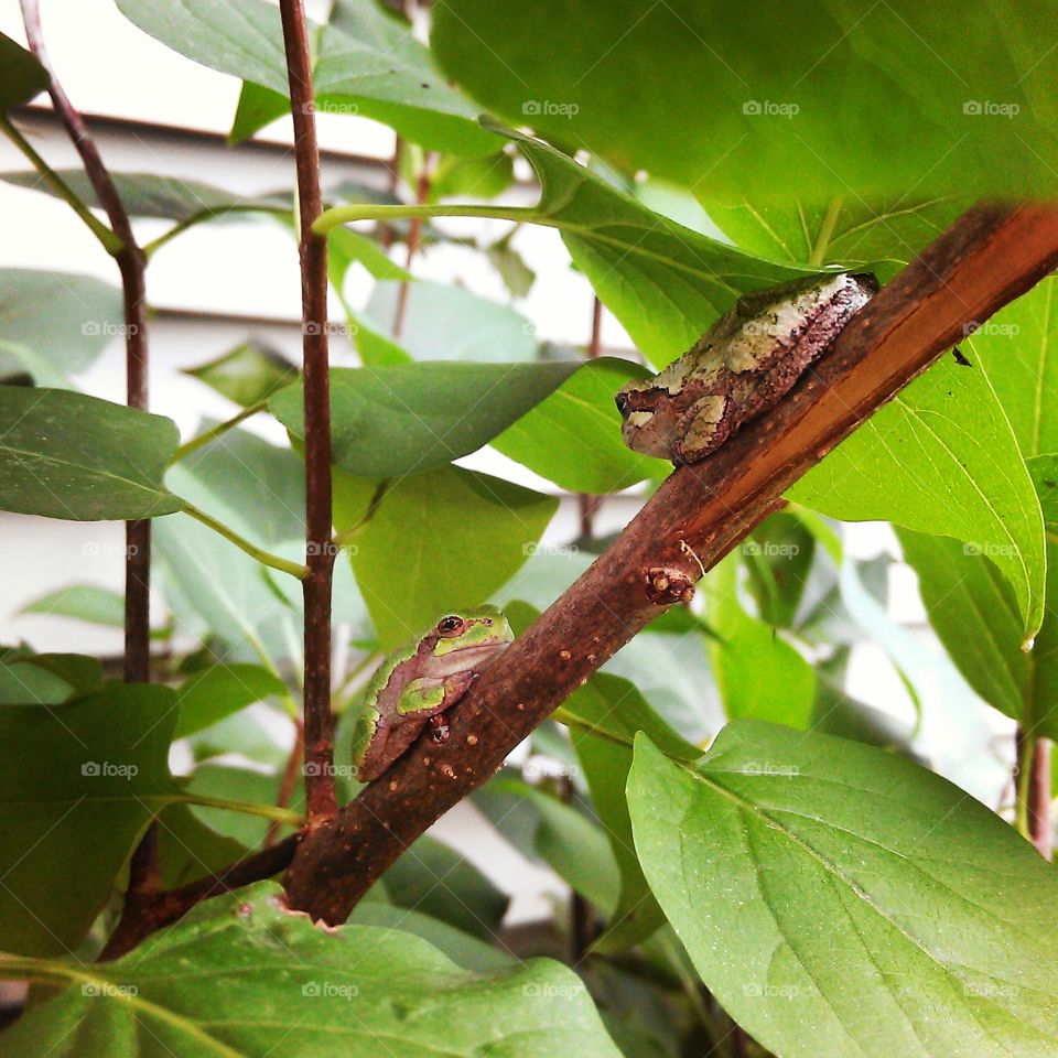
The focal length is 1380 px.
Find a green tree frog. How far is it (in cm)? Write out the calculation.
Position in the image: (740, 367)
Opposite edges: (629, 446), (867, 274)
Apparent size = √((867 − 629)² + (446 − 274)²) = 294 px
Actual size ≈ 4.4 cm
Depth = focal length × actual size / apparent size = 1380 × 4.4 / 294 = 20.7 cm
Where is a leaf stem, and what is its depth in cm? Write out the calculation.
Position in the image: (424, 214)
Opposite edges: (316, 218), (552, 220)
Apparent size = √((552 − 316)² + (220 − 218)²) = 236 px
Actual size ≈ 3.7 cm
Depth = focal length × actual size / apparent size = 1380 × 3.7 / 236 = 21.6 cm
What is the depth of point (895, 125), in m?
0.158
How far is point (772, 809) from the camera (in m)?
0.217
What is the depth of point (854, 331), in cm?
19.7
